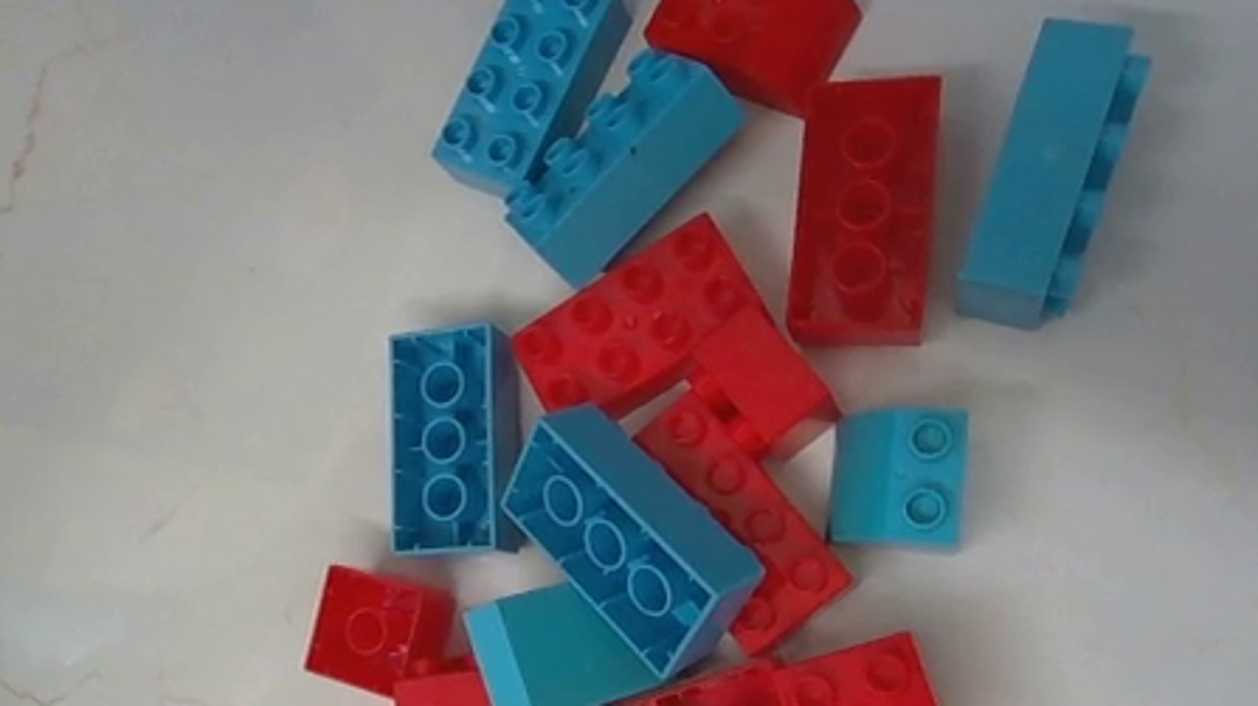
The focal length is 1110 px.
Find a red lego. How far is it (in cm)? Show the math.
Position in the image: (862, 243)
Endpoints: (854, 345), (876, 78)
Size in the image = √((876 − 854)² + (345 − 78)²) = 268 px
Physical size ≈ 6.6 cm
Distance = focal length × physical size / size in the image = 1110 × 6.6 / 268 = 27.3 cm
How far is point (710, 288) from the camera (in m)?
0.287
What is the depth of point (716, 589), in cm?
24.4
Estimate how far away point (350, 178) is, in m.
0.358
